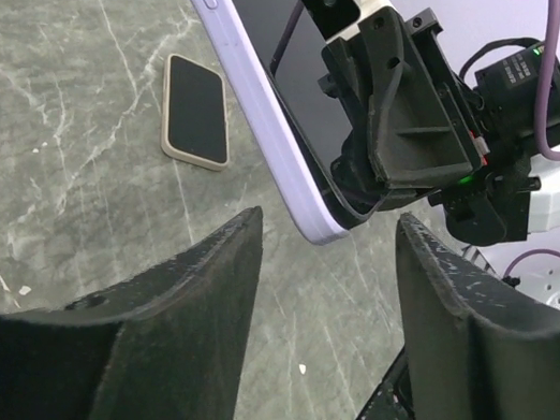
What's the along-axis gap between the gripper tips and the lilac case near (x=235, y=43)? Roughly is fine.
Estimated 36 mm.
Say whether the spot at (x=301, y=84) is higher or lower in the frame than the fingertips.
The spot at (x=301, y=84) is higher in the frame.
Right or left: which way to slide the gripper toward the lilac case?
Looks like left.
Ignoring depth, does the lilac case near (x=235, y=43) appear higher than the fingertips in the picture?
Yes.
